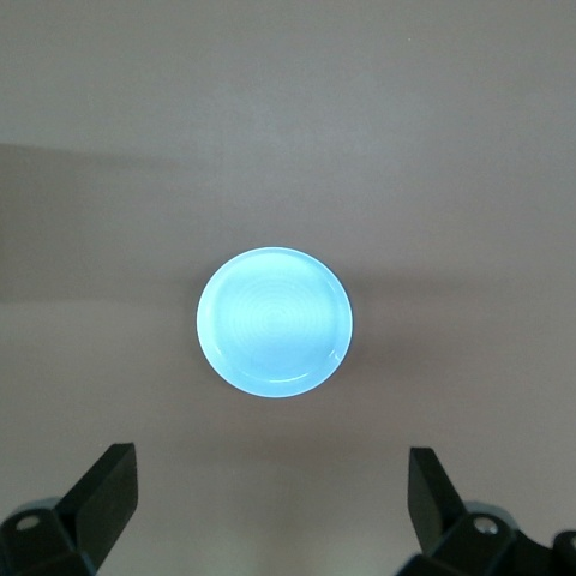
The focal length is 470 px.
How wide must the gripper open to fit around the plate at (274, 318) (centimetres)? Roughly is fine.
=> 19 cm
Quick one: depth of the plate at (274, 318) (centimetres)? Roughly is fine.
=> 57 cm
